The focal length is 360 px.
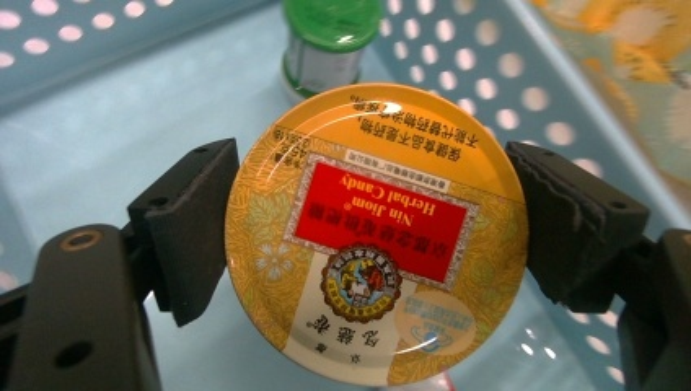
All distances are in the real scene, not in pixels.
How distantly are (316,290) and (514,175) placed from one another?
4.8 centimetres

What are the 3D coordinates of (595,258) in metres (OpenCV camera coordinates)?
(0.045, 0.011, 0.064)

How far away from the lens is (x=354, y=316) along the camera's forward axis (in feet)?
0.240

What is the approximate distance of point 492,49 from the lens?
13.1cm

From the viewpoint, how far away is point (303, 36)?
0.135 m

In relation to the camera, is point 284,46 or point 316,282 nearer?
point 316,282

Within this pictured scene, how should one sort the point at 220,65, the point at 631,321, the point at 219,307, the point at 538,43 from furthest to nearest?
the point at 220,65 → the point at 219,307 → the point at 538,43 → the point at 631,321

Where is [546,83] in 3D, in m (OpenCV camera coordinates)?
(0.068, -0.038, 0.119)

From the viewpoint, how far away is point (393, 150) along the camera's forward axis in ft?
0.243

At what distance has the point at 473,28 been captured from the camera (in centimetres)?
13.4

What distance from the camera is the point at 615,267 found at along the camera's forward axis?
0.065 m

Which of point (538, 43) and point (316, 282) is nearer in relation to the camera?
point (316, 282)

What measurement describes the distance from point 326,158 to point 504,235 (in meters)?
0.040

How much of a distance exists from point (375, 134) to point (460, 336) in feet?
0.151

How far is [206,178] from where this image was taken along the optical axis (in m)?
0.076

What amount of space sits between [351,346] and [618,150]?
0.102 meters

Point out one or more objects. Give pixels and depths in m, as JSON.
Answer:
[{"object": "blue basket", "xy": [98, 139], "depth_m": 0.170}]

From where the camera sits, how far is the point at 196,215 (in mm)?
71
